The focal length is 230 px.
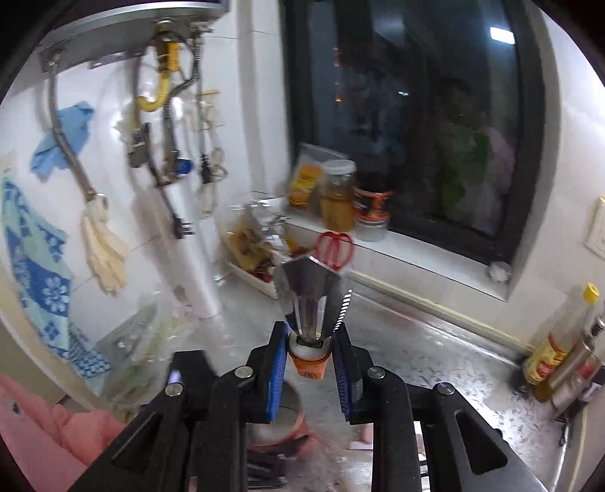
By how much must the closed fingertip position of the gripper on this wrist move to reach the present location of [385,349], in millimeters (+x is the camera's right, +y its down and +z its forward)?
(149, 121, 272)

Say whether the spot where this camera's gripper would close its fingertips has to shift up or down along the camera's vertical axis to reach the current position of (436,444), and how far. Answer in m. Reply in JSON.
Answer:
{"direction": "down", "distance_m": 0.019}

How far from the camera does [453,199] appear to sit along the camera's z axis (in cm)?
41.1

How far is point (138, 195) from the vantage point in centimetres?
36.5

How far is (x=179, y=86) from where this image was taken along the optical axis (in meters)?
0.295

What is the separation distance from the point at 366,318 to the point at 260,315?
22.9cm

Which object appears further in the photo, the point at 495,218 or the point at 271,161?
the point at 271,161

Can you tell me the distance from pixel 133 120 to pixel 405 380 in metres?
0.676

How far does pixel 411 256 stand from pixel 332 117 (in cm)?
38.9

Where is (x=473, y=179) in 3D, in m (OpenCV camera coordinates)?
(0.344, -0.176, 0.360)

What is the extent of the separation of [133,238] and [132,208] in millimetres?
65

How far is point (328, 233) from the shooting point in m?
0.508

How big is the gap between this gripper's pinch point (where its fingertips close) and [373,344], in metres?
0.333

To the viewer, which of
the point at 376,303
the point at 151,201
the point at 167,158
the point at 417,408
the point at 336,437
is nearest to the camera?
the point at 417,408

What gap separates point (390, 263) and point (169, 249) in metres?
0.432

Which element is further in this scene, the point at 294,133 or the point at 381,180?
the point at 294,133

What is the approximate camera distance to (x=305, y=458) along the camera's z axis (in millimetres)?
250

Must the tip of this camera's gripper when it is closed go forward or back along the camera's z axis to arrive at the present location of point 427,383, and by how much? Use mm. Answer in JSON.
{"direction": "forward", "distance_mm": 202}

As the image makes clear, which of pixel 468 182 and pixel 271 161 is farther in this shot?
pixel 271 161

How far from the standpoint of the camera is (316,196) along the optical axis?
1.762 feet

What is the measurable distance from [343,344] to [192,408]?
0.070 meters

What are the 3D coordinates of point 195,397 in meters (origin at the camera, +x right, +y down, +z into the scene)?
(-0.041, 0.048, 0.068)

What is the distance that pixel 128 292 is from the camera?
40.1cm

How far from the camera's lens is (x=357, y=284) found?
0.515m

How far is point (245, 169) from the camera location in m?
0.553

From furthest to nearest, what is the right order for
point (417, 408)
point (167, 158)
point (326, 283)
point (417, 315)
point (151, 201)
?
point (417, 315) → point (167, 158) → point (151, 201) → point (326, 283) → point (417, 408)

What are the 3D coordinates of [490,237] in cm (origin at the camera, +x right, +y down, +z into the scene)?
(39.3, -6.0, 37.7)
